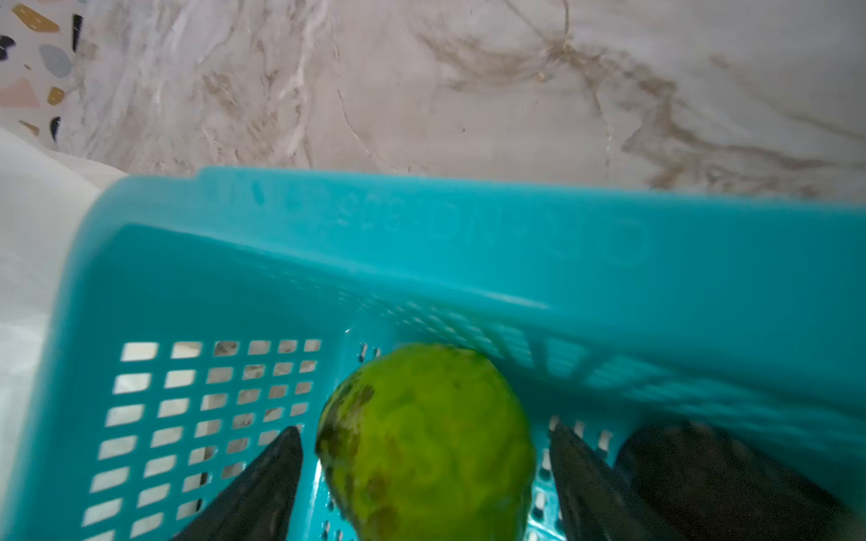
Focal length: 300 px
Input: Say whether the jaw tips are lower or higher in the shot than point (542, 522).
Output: higher
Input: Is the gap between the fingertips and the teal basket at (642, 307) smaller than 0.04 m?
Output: nope
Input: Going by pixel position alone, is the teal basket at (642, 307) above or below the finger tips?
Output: above
